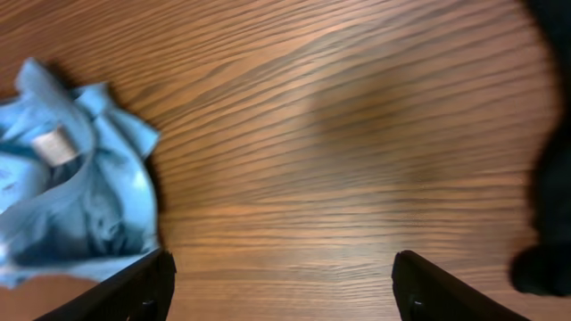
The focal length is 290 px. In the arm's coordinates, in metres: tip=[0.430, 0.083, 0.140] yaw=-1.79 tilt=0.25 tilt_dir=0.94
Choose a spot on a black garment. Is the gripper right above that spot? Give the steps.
Black garment: at (542, 264)
Going straight down, the gripper lands at: (326, 146)
Gap right in the picture ~ 0.163 m
Gap up in the picture ~ -0.076 m
Picture right, in the arm's axes = (cos(yaw), sin(yaw)) = (cos(-1.79), sin(-1.79)) = (-0.217, -0.976)
Picture up, in the arm's axes = (-sin(yaw), cos(yaw)) = (0.976, -0.217)
Move = gap right * picture right + gap up * picture up = 0.163 * (-0.217, -0.976) + (-0.076) * (0.976, -0.217) = (-0.110, -0.143) m
Target = tip + move = (0.430, 0.083) + (-0.110, -0.143) = (0.320, -0.060) m
Length of the move = sqrt((-0.110)**2 + (-0.143)**2) = 0.180 m
Lined up (within 0.02 m)? 0.180 >= 0.02, so no
